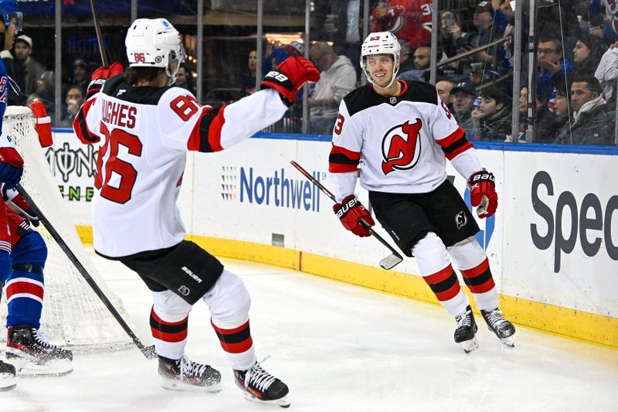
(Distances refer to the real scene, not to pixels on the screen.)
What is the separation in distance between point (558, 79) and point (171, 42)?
347cm

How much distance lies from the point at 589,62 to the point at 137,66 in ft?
10.7

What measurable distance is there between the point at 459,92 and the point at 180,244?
4.49m

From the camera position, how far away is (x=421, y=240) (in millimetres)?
7219

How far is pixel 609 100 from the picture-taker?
8117 millimetres

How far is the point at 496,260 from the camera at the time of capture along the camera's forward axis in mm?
8742

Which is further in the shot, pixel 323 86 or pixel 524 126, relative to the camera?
pixel 323 86

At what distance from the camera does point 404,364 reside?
281 inches

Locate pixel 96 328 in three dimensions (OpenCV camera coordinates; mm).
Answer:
(-842, 483, 7508)

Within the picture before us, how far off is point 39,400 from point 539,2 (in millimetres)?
3715

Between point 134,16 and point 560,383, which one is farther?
point 134,16

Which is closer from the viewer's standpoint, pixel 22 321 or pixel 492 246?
pixel 22 321

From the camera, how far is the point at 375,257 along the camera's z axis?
1048 centimetres

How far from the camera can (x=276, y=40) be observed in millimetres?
12977

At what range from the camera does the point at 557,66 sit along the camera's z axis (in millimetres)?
8672

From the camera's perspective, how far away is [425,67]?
34.4 feet

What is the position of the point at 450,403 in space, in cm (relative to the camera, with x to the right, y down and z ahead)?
(45, 63, 607)

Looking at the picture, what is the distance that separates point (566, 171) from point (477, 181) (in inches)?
30.1

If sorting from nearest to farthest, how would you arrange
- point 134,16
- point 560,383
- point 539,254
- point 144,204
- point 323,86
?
point 144,204 → point 560,383 → point 539,254 → point 323,86 → point 134,16

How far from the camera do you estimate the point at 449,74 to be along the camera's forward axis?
1013 cm

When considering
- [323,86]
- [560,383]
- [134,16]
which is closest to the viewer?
[560,383]

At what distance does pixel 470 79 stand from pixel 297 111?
110 inches

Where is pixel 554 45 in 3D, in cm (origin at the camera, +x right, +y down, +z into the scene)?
(112, -74, 870)
